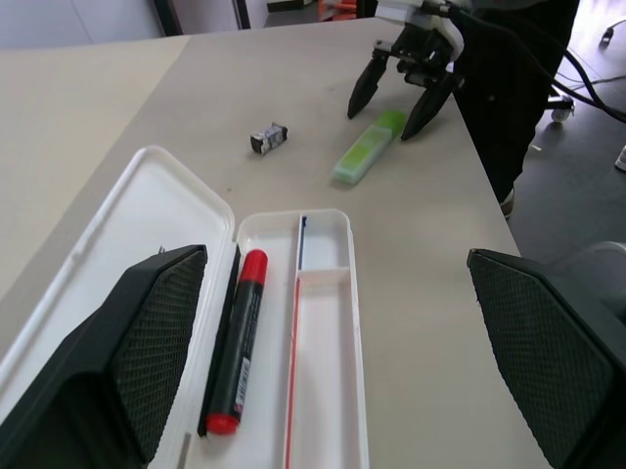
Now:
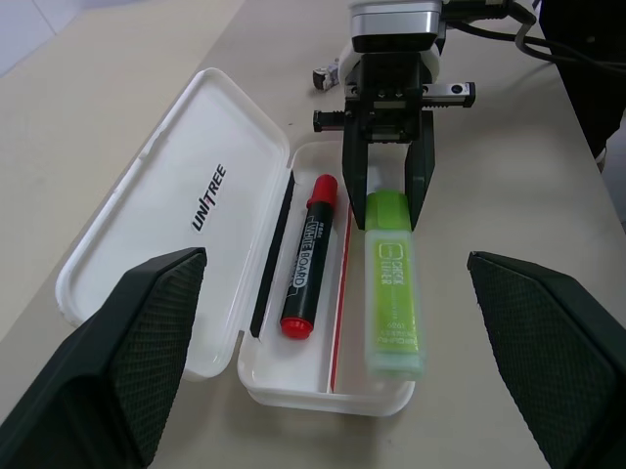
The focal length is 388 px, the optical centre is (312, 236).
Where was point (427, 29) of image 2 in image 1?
moved
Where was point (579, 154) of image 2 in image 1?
[503, 222]
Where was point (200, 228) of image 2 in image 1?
hidden
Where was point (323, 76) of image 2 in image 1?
[261, 141]
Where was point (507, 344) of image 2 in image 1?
on the gripper
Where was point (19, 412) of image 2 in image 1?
on the gripper
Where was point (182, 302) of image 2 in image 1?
on the gripper
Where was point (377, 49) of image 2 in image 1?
moved
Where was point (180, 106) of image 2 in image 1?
[118, 190]
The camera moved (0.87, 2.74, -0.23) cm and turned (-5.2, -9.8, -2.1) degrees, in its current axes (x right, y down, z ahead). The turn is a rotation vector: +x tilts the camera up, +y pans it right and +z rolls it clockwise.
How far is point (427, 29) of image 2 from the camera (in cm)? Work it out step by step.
Same point in image 1: it moved, so can't triangulate
Depth: about 18.1 cm
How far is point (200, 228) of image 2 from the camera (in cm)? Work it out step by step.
Same point in image 1: hidden, so can't triangulate
Depth: about 20.5 cm
